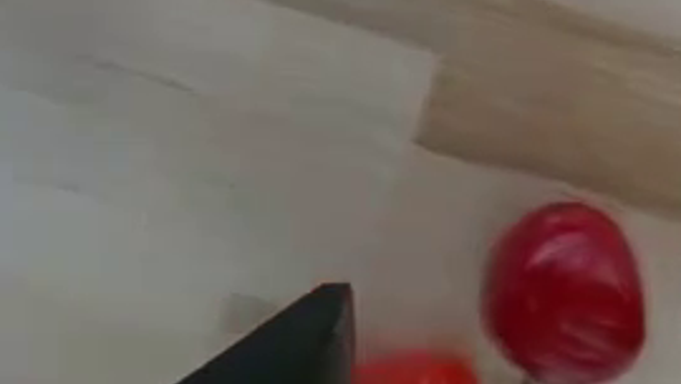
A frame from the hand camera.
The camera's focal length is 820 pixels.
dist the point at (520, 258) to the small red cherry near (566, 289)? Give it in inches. My estimate is 0.3 inches.
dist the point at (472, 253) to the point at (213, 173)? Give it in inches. My estimate is 1.6 inches.
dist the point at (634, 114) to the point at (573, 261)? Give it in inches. My estimate is 0.9 inches.
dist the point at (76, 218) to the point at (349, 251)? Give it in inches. My estimate is 1.6 inches.
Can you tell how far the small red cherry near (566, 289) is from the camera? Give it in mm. 105 millimeters from the camera.
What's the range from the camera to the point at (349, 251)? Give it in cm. The point at (349, 251) sits about 12.4 centimeters away.
